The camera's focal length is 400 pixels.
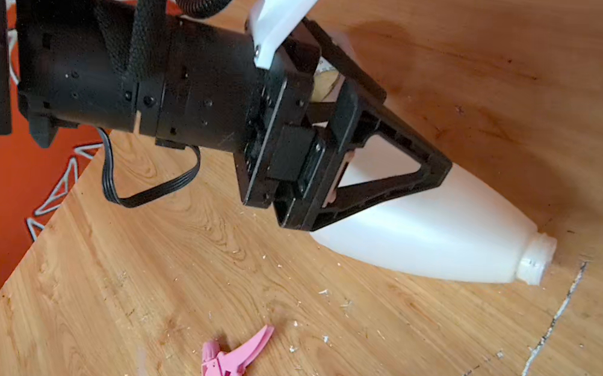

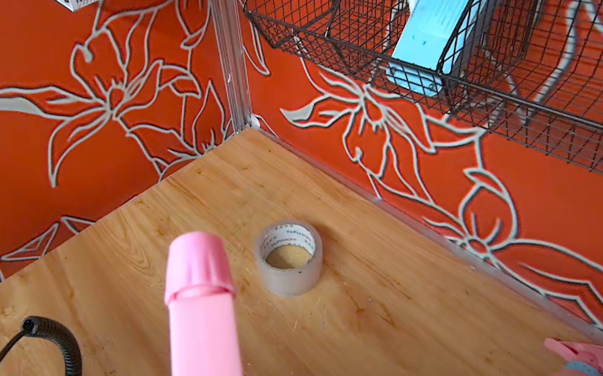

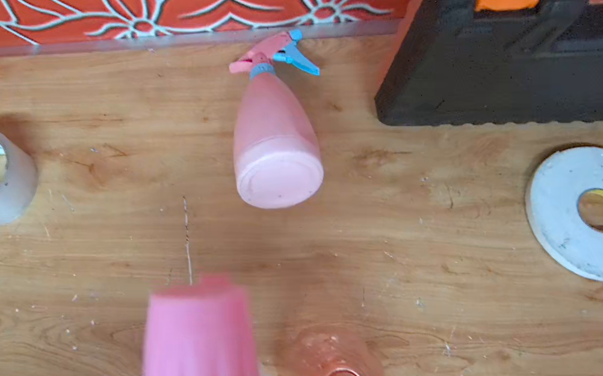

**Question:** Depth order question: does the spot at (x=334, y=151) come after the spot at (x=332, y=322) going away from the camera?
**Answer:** yes

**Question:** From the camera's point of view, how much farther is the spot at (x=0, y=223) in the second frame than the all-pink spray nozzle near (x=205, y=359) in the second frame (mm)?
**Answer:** 530 millimetres

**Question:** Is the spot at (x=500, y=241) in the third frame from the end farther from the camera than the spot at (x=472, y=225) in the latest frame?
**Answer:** no

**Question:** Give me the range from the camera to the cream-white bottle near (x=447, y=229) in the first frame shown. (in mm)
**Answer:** 226 millimetres

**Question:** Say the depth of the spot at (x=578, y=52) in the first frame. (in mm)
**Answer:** 306 millimetres

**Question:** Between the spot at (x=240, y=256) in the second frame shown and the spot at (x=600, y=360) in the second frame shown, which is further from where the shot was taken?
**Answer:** the spot at (x=240, y=256) in the second frame shown

